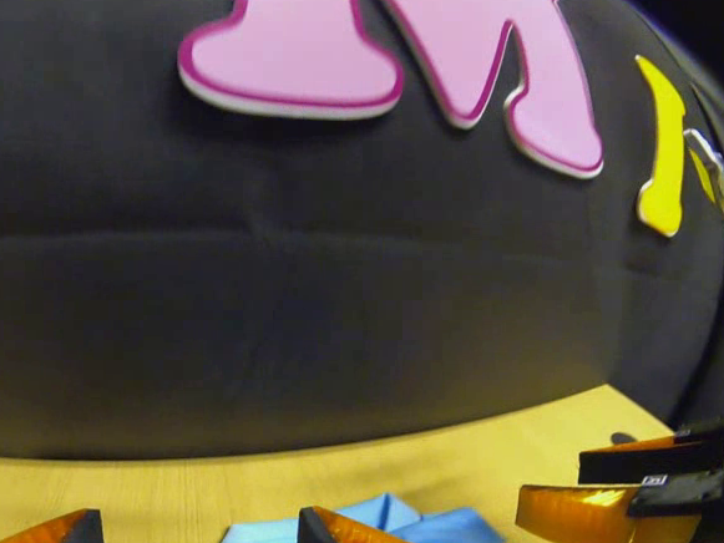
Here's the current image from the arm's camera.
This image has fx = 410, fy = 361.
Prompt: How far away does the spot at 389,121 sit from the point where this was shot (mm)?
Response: 212 mm

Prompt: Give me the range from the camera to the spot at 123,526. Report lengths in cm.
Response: 20.0 cm

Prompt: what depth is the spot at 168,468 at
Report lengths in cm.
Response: 27.9 cm

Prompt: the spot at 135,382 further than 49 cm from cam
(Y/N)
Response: N

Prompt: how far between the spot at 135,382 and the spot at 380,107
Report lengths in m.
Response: 0.250 m

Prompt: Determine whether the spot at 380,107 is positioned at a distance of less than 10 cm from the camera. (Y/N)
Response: N

